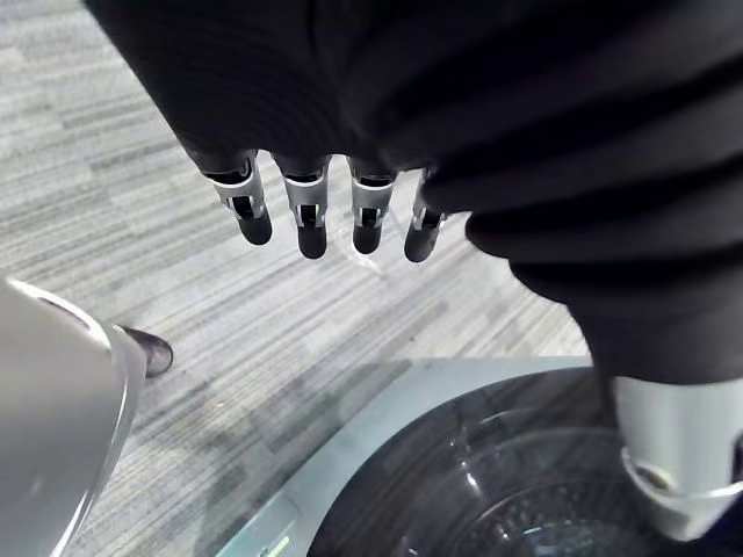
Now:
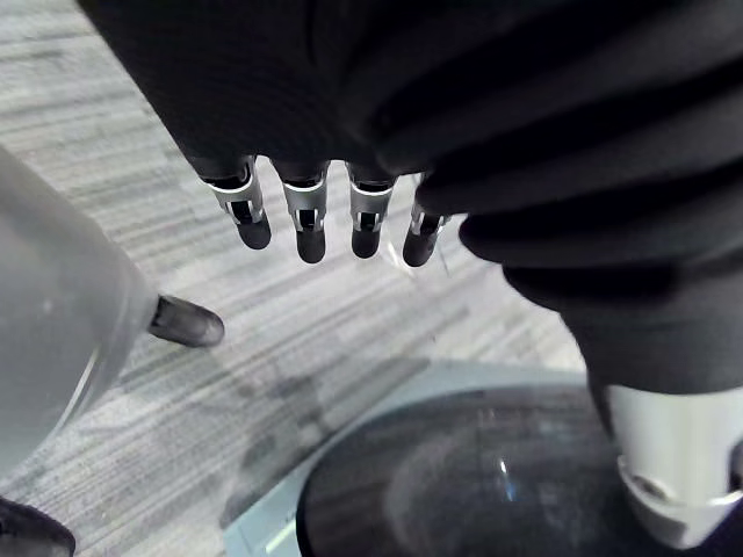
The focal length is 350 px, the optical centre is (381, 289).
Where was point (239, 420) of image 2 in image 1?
[201, 451]
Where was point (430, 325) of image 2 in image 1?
[407, 325]
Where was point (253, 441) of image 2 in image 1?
[220, 473]
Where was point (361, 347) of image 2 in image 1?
[333, 356]
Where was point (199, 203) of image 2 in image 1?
[132, 217]
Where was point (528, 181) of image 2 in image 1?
on the gripper
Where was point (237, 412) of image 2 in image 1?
[198, 442]
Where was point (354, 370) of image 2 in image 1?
[328, 382]
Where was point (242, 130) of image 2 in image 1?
on the gripper
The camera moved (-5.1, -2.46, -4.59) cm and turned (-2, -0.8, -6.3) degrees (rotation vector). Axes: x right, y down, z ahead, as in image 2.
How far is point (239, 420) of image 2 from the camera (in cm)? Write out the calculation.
In image 1: (201, 451)
Lens distortion: small
Without the rotation = (201, 451) rotated by (2, 0.8, 6.3) degrees = (194, 415)
Parallax in x = 194 - 239 = -45 px
Pixels from centre = 194 - 381 = -187 px
Depth = (focal length * move right - pixels from centre * move ahead) / parallax = (350 * (-5.1) - (-187) * (-4.59)) / (-45) = (-1785 - 858.33) / (-45) = -2643.33 / (-45) = 58.7 cm
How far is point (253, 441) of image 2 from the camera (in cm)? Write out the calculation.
In image 1: (220, 473)
Lens distortion: small
Without the rotation = (220, 473) rotated by (2, 0.8, 6.3) degrees = (210, 439)
Parallax in x = 210 - 253 = -43 px
Pixels from centre = 210 - 381 = -171 px
Depth = (focal length * move right - pixels from centre * move ahead) / parallax = (350 * (-5.1) - (-171) * (-4.59)) / (-43) = (-1785 - 784.89) / (-43) = -2569.89 / (-43) = 59.8 cm
